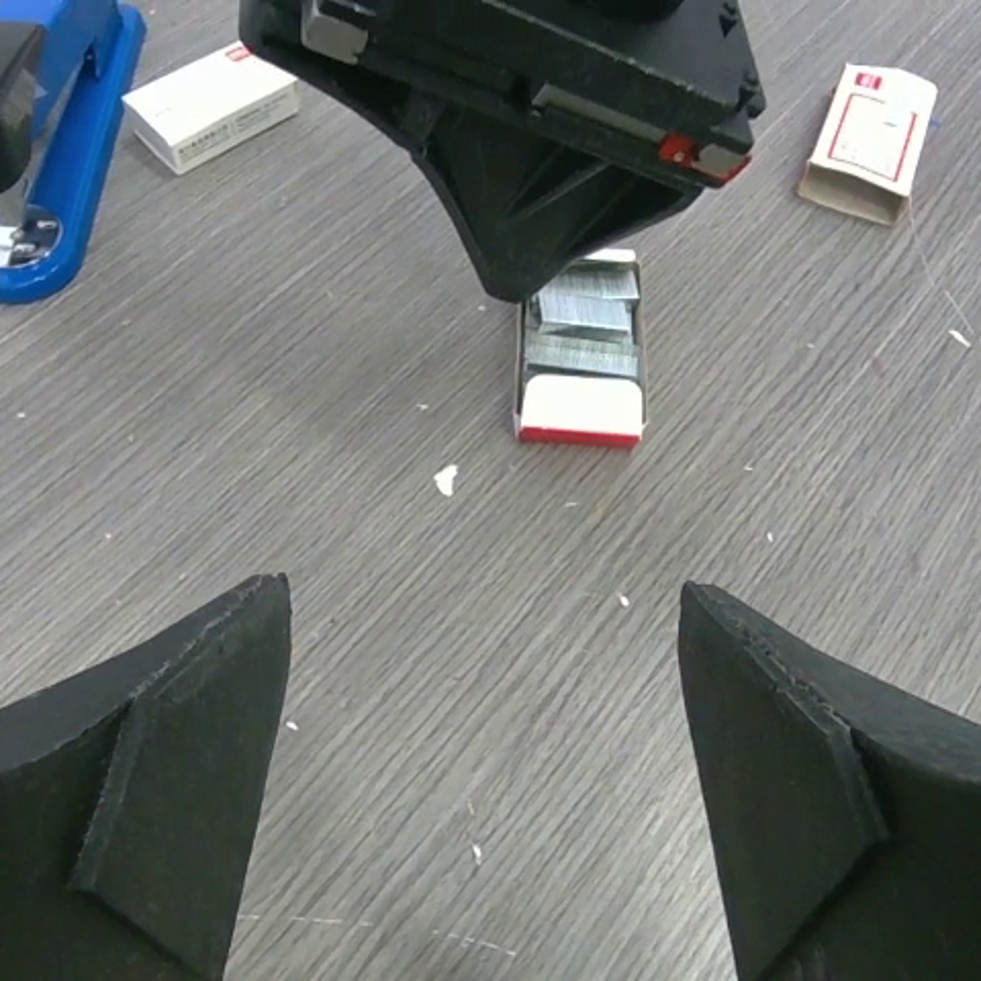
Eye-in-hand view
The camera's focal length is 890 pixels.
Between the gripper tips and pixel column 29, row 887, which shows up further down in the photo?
Pixel column 29, row 887.

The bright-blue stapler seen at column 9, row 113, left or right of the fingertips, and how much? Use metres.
Left: 0.140 metres.

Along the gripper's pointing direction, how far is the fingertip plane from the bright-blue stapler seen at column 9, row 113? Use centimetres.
Around 16.7 centimetres.

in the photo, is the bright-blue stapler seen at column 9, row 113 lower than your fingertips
No.

